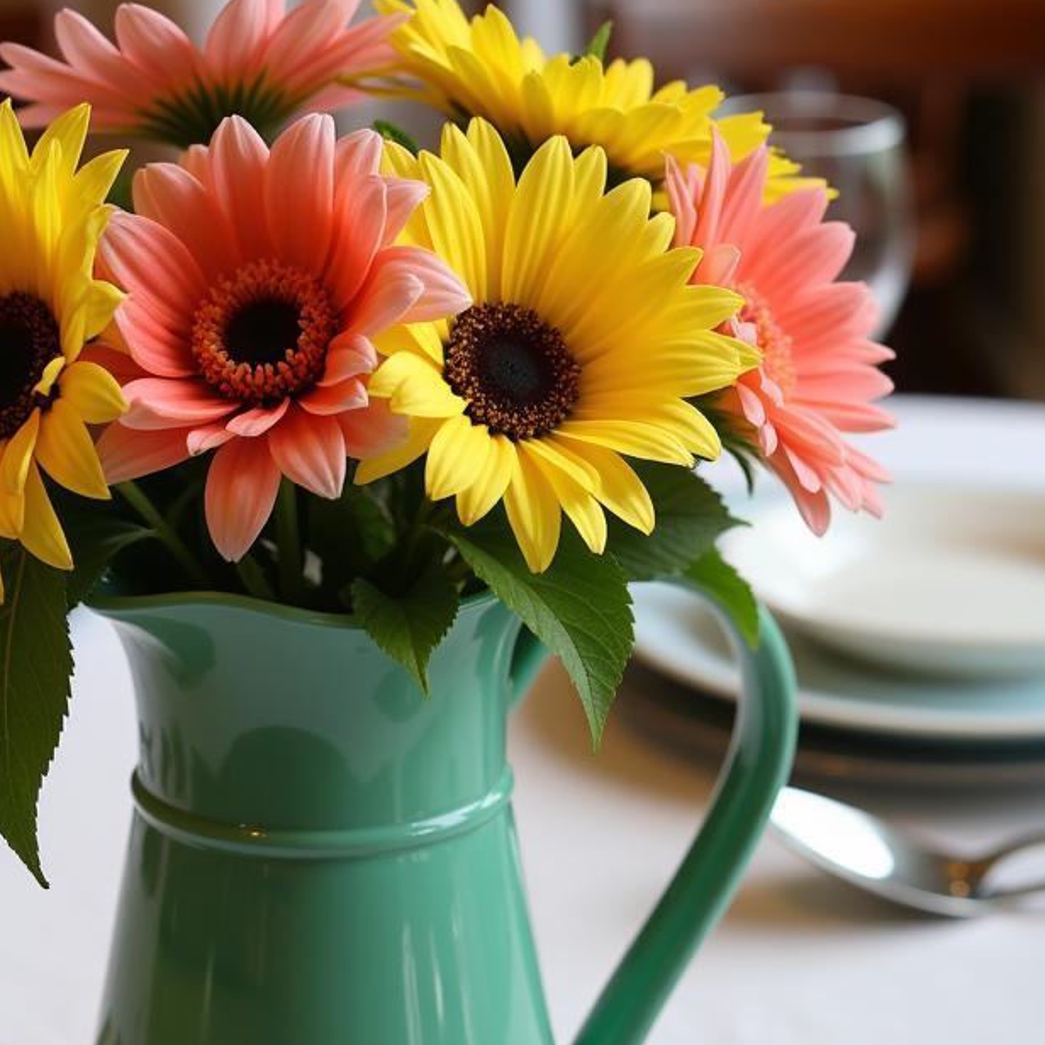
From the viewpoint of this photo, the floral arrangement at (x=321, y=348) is 28.1in away.
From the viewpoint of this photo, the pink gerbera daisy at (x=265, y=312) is 28.6in away.
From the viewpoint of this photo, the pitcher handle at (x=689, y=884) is 33.1in away.
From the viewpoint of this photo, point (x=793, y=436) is 30.0in away.
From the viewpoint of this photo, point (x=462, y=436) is 27.8in away.
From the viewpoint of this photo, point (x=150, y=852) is 31.6in away.
